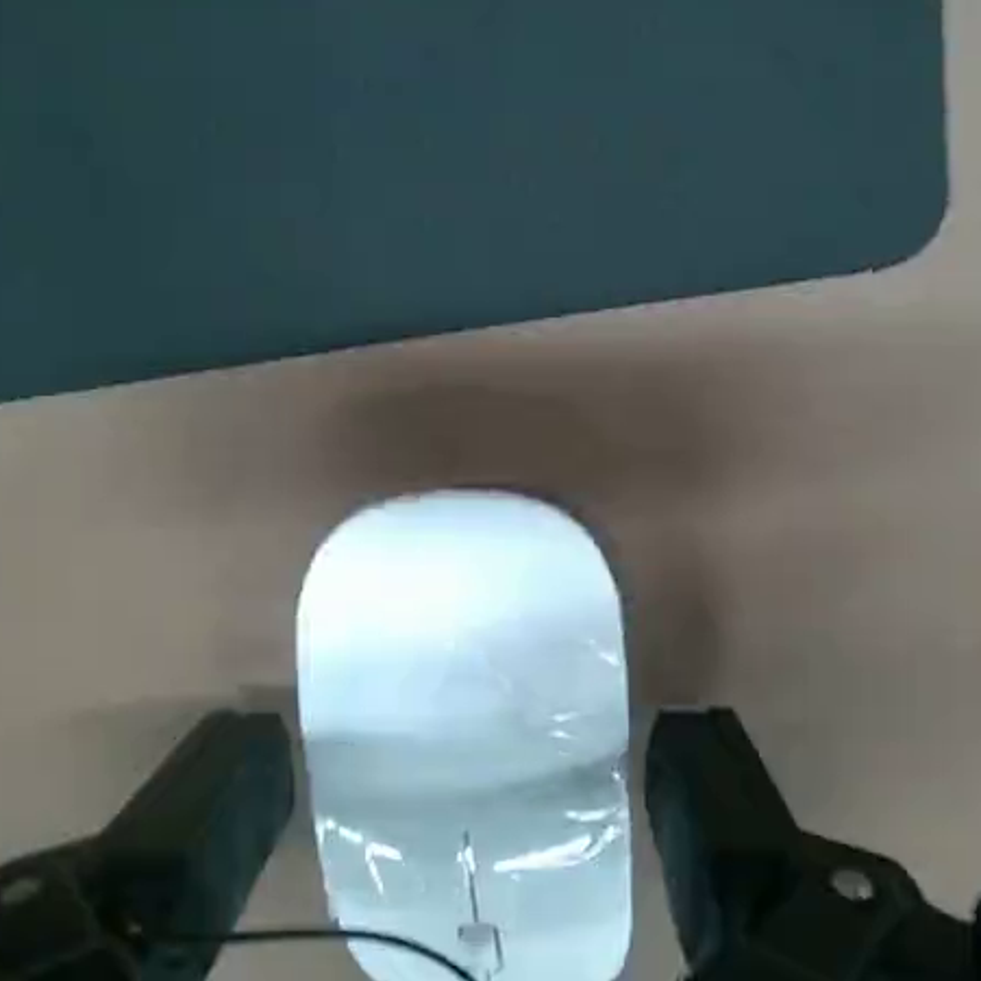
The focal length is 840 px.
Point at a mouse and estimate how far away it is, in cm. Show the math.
Pixel: (464, 701)
Edge pixels: (301, 736), (627, 736)
Size in the image = 627 - 301 = 326 px
True size: about 5.5 cm
Depth = focal length * true size / size in the image = 840 * 5.5 / 326 = 14.2 cm
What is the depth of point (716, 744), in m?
0.13
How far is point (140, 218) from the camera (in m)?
0.14
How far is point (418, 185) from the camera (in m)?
0.14
